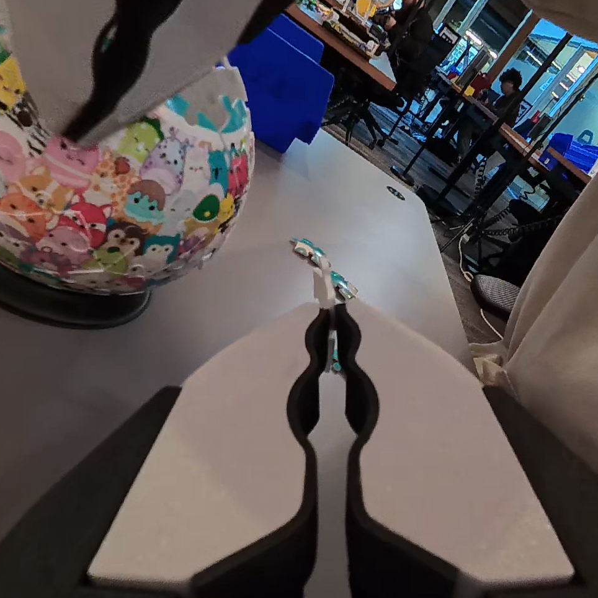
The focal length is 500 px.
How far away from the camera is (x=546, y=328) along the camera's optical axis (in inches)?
14.32

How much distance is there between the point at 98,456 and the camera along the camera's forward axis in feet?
0.266

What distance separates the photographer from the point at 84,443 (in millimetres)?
192

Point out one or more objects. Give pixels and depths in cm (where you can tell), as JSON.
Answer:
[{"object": "colourful puzzle ball", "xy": [78, 193], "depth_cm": 17.5}, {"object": "blue bin", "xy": [278, 84], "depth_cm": 55.5}, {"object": "black ring stand", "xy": [46, 296]}]

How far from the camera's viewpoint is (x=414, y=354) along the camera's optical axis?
10.2 cm

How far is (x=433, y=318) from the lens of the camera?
479 millimetres

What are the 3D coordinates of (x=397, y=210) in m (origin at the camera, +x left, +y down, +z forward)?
(-0.142, -0.115, 0.700)

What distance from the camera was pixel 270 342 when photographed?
4.28 inches

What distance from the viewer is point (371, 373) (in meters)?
0.097

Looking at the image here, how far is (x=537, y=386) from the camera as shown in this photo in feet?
1.173
